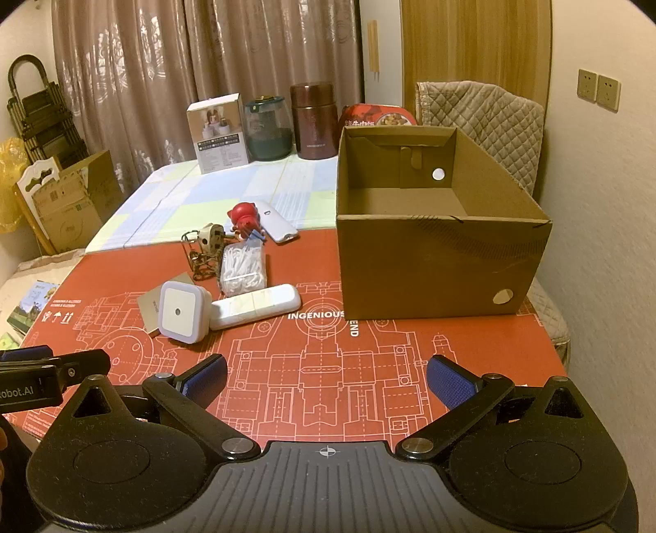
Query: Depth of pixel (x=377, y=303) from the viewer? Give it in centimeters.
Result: 32.0 cm
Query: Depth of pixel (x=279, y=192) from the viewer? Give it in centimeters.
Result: 60.1 cm
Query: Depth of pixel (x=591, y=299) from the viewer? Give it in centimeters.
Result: 64.3 cm
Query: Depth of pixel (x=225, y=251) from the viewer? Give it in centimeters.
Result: 42.4 cm
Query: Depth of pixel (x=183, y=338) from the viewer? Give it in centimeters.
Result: 31.5 cm
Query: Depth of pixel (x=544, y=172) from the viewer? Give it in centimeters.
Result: 78.8 cm
